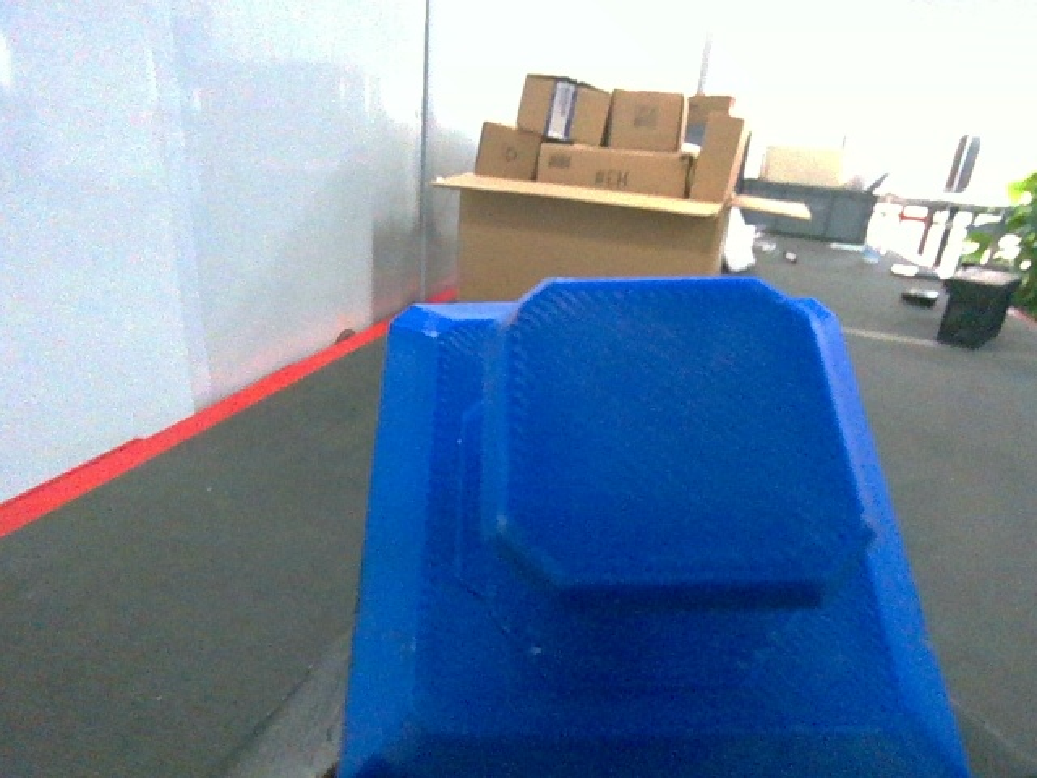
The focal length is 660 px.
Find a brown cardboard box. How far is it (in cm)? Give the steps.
Location: (645, 120)
Edge pixels: (610, 119), (685, 123)
Size in the image = sqrt((685 - 610)^2 + (123 - 119)^2) = 75 px
Real size ≈ 13.1 cm
Distance = focal length * real size / size in the image = 660 * 13.1 / 75 = 115.3 cm
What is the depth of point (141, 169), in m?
0.660
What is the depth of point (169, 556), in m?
0.527
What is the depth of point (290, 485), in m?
0.640
